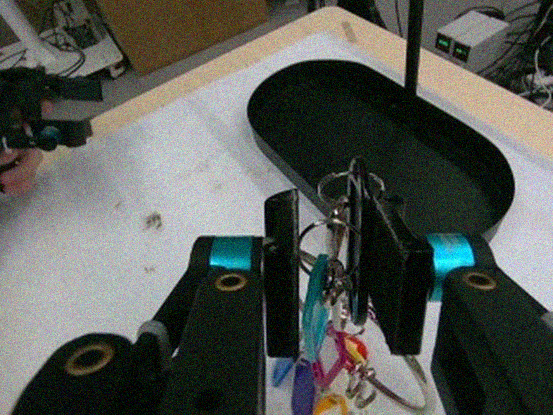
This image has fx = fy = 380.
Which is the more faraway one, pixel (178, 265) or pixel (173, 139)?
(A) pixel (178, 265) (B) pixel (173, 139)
B
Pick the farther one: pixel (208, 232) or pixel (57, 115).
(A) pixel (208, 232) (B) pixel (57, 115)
B
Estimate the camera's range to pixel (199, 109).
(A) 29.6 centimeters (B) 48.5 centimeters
B
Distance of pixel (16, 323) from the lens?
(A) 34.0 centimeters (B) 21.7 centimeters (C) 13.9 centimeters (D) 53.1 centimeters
A
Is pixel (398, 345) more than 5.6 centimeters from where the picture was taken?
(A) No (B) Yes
B
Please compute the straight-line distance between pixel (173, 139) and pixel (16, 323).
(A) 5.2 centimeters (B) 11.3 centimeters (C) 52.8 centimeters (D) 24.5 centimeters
D
